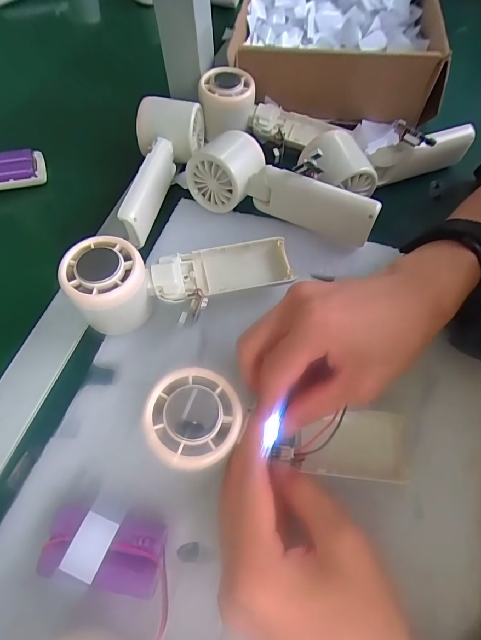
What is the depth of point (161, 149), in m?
0.31
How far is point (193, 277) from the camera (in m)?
0.25
